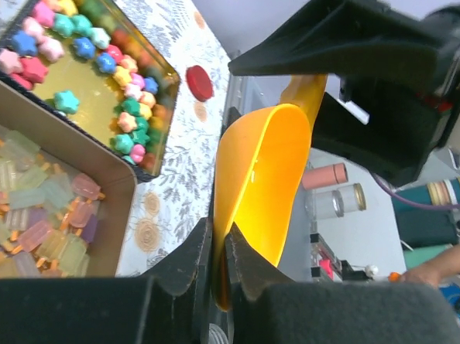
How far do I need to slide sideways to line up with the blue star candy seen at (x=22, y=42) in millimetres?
Left: 173 mm
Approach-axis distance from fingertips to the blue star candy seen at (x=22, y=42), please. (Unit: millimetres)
183 mm
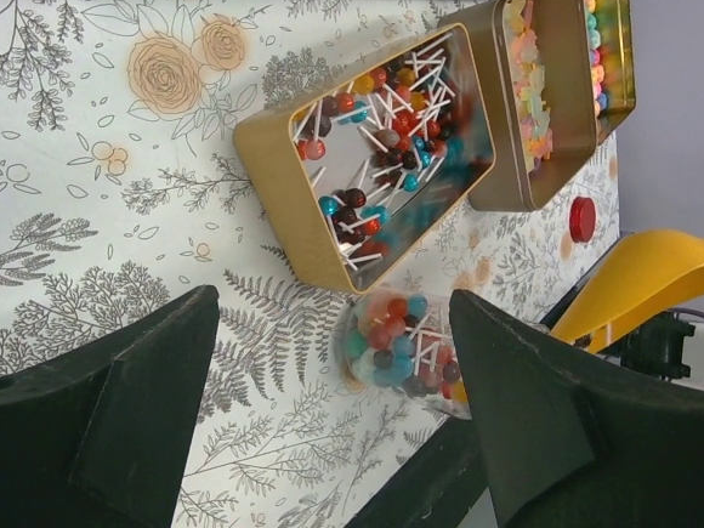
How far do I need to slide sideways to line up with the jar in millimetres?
Right: 41 mm
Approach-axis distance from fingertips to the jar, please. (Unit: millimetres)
61 mm
